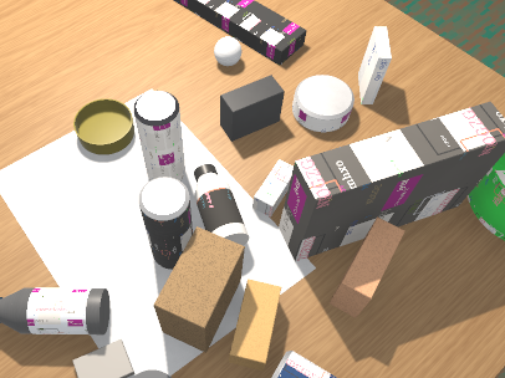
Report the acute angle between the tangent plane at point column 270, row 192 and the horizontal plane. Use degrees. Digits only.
1
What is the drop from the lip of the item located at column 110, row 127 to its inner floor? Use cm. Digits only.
1.9
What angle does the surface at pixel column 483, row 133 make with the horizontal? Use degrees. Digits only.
0
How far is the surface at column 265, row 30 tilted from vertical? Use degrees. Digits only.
90
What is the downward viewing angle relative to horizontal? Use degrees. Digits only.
57
